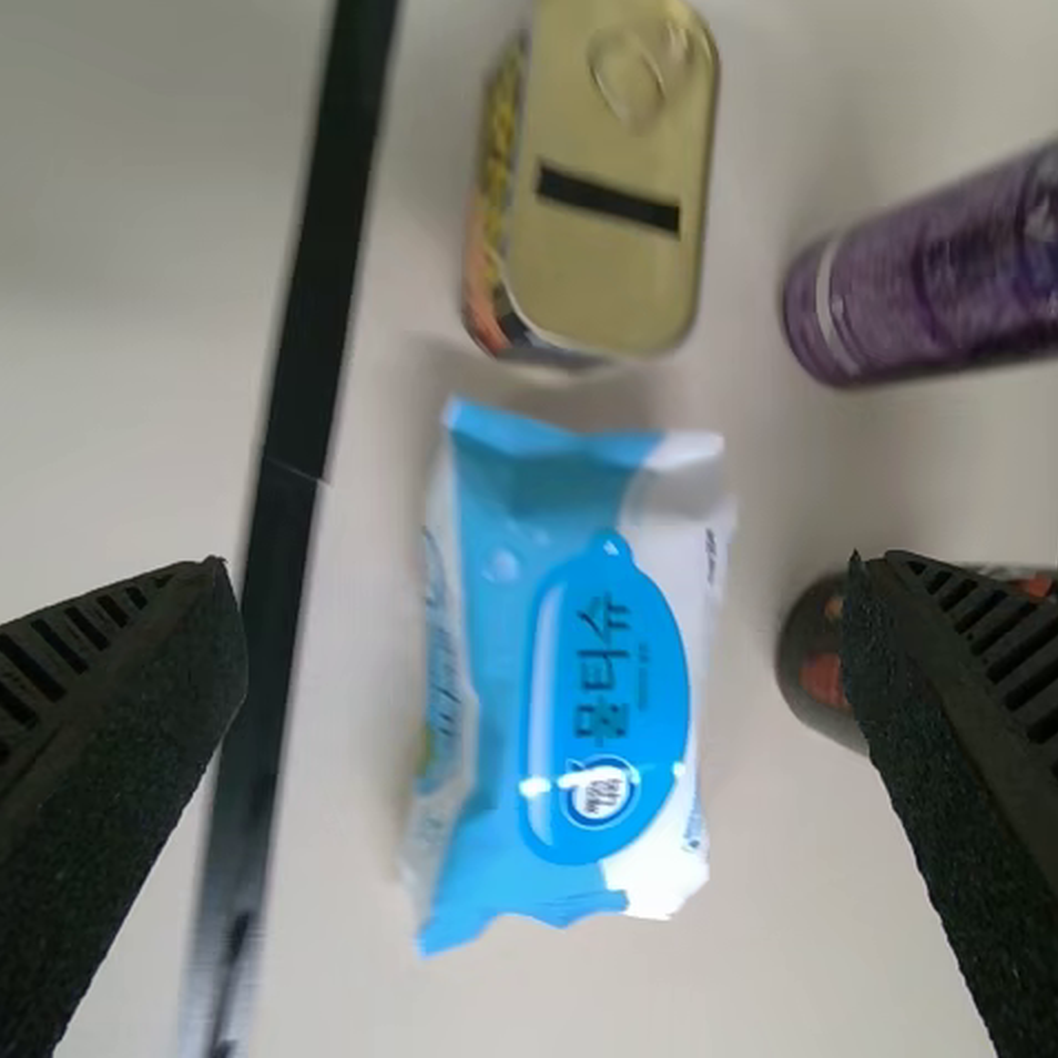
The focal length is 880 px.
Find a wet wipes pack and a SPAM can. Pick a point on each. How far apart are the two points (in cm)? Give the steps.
Wet wipes pack: at (568, 682), depth ≈ 21.5 cm
SPAM can: at (606, 185), depth ≈ 22.9 cm
Difference across the image ≈ 12.8 cm
Depth difference = 22.9 − 21.5 = 1.4 cm
Total distance = √(difference across the image² + depth difference²) = √(12.8² + 1.4²) = 12.9 cm
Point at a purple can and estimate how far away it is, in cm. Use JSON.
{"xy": [1045, 229], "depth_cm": 20.9}
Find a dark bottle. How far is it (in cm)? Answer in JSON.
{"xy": [817, 659], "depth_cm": 28.4}
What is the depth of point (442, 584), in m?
0.23
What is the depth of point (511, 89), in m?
0.23
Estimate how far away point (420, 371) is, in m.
0.26
